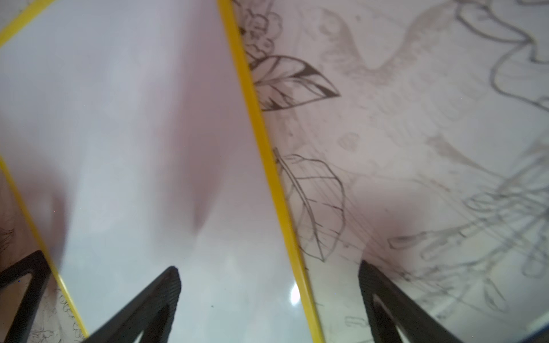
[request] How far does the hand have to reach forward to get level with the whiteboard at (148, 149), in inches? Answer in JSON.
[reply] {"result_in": 1.8}
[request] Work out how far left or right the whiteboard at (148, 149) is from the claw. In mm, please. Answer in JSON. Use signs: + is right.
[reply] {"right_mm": -73}
